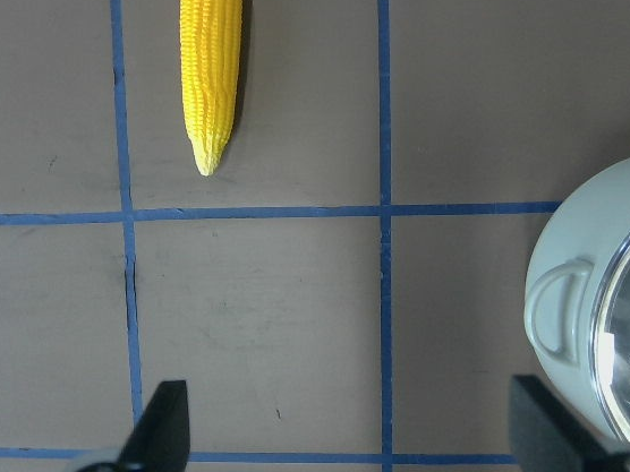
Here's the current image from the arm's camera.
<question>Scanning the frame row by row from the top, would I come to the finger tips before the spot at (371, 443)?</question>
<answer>yes</answer>
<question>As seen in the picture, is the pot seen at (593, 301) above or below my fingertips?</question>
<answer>above</answer>
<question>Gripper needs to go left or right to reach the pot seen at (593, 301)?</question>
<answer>right</answer>
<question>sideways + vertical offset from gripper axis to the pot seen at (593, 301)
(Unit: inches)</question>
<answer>7.1 inches to the right, 1.1 inches down</answer>
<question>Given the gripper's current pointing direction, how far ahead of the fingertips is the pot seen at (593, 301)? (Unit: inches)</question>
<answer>roughly 7.2 inches</answer>
